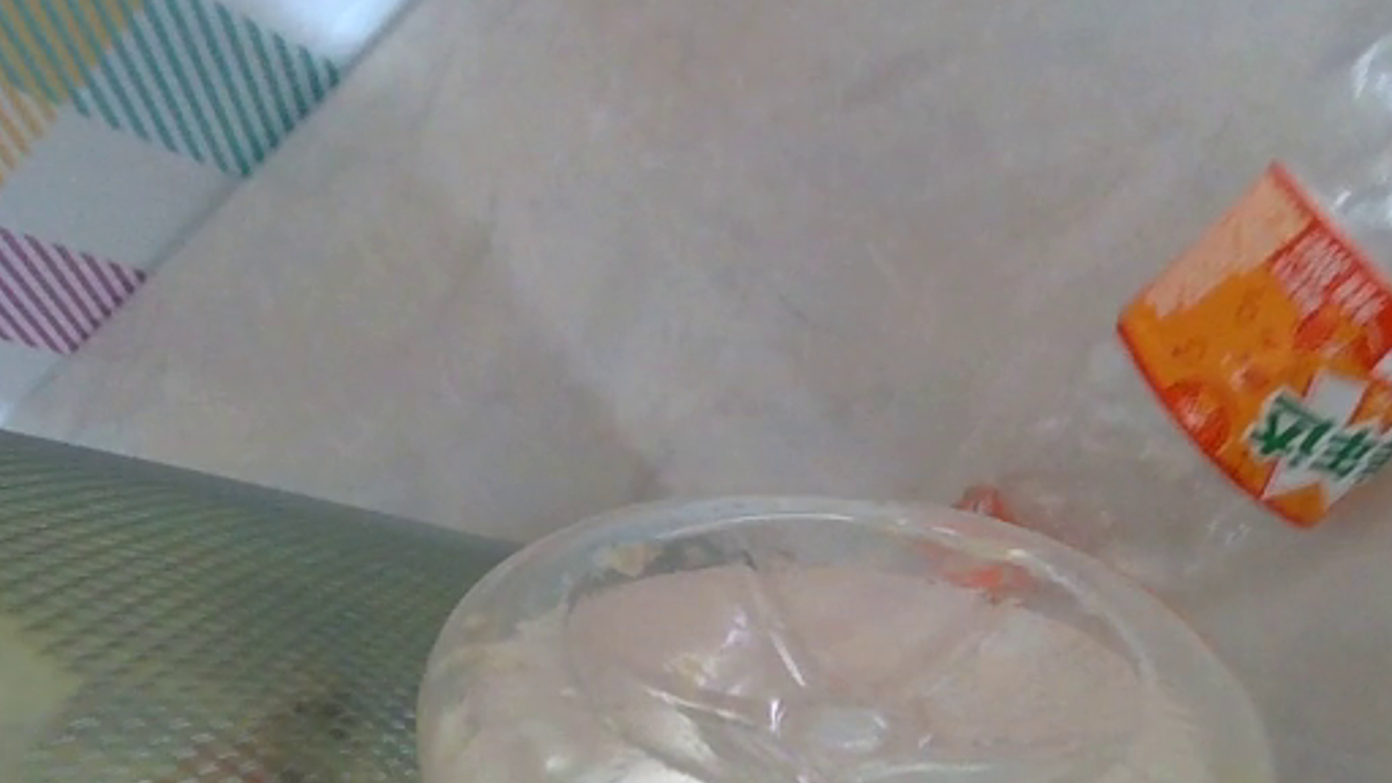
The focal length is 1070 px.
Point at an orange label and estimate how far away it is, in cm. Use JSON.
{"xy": [1281, 352], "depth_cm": 18.3}
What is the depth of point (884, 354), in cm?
29.4
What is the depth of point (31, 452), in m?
0.159
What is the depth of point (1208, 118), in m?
0.254
